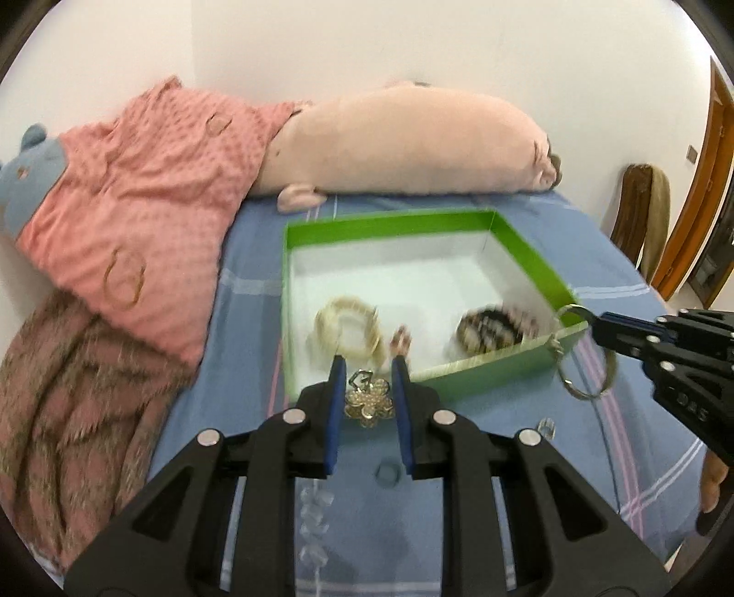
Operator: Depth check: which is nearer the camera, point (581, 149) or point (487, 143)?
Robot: Point (487, 143).
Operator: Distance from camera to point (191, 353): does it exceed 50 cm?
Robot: No.
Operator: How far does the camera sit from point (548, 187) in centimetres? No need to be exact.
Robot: 59 cm.
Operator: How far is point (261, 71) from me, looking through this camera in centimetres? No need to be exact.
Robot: 48 cm.
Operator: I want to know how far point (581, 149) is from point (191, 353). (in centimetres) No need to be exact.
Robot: 113 cm.
